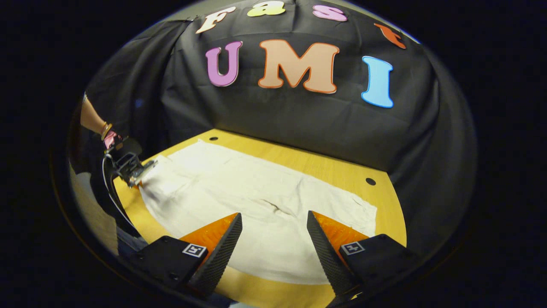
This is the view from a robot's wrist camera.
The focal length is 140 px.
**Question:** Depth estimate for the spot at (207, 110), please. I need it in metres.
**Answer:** 0.735 m

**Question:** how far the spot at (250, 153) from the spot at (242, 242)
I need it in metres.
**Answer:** 0.460 m

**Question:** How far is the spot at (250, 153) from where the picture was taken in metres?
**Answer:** 0.640 m

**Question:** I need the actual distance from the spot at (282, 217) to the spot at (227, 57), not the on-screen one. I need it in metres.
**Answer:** 0.824 m

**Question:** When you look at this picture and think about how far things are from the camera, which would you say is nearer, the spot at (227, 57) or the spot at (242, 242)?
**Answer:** The spot at (242, 242)

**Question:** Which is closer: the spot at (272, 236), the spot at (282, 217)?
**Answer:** The spot at (272, 236)

